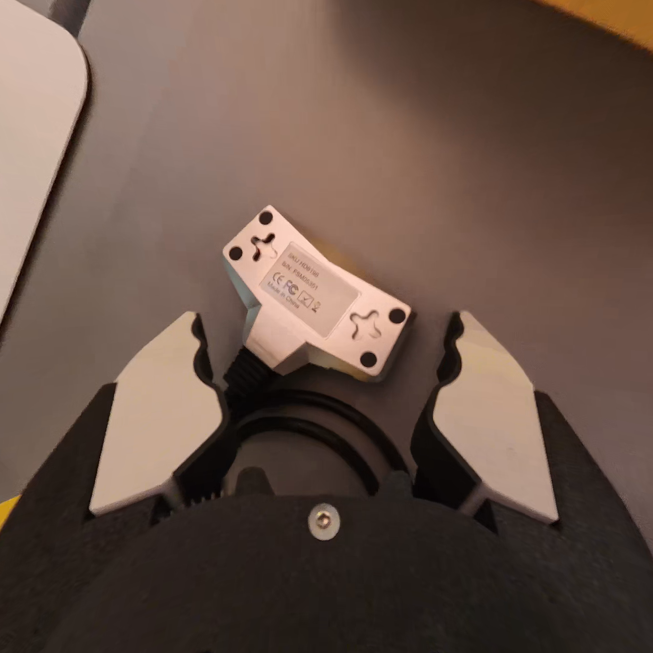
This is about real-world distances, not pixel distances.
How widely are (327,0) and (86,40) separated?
0.14 metres

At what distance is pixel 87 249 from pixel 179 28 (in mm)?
132

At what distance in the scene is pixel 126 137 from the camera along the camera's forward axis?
159mm

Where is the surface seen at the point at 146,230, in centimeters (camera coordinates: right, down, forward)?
(-10.5, -5.6, 16.2)

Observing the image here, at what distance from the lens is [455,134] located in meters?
0.13

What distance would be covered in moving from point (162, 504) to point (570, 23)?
221 millimetres

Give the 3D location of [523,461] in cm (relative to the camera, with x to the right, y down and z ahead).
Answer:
(4.5, 3.1, 6.3)

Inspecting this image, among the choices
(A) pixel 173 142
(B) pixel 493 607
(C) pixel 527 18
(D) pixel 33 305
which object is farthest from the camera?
(D) pixel 33 305

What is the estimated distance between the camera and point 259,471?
6.0cm

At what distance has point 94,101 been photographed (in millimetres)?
160

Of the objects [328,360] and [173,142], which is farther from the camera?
[173,142]

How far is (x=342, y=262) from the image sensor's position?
0.13 meters

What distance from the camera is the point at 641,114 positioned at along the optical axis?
0.12 m

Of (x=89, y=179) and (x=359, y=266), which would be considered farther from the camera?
(x=89, y=179)

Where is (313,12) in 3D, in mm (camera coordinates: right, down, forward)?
(-6, -152, 134)

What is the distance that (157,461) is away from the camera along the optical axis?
62 millimetres

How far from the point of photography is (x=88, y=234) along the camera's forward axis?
170mm

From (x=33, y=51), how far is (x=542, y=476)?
0.30 meters

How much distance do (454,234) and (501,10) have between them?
95 mm

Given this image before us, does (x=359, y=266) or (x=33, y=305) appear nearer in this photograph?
(x=359, y=266)

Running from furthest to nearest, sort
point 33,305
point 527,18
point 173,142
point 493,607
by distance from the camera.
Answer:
point 33,305 > point 173,142 > point 527,18 > point 493,607

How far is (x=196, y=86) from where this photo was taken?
0.15 meters

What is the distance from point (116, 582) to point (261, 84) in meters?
0.19
